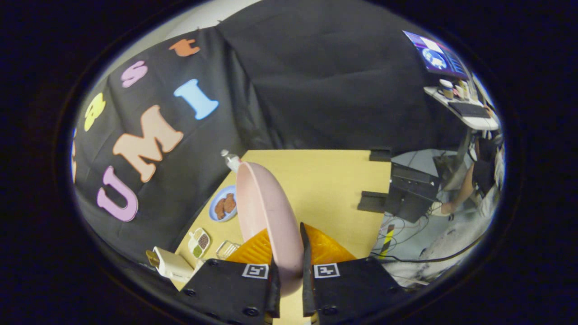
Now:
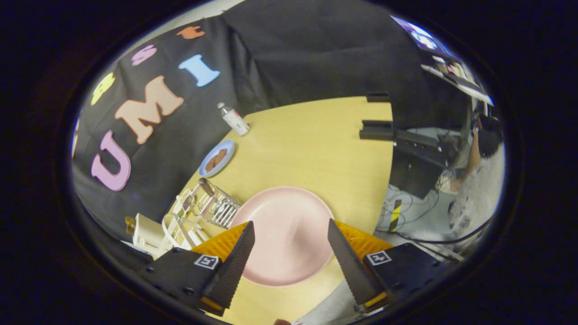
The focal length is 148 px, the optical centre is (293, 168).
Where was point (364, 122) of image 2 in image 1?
[362, 192]
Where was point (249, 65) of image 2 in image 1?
[248, 92]
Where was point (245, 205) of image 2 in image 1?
hidden
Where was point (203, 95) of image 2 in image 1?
[203, 130]
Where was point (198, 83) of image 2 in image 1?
[197, 115]
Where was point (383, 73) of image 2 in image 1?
[384, 103]
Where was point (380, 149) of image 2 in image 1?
[372, 220]
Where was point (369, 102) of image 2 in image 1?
[370, 160]
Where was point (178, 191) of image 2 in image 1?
[187, 223]
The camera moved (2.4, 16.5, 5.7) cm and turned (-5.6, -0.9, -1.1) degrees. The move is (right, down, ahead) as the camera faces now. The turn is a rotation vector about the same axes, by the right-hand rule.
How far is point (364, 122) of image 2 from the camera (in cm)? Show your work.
In image 1: (362, 192)
Lens distortion: too large to triangulate
Depth ≈ 29.1 cm
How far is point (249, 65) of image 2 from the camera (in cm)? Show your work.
In image 1: (248, 92)
Lens distortion: too large to triangulate
Depth ≈ 88.7 cm
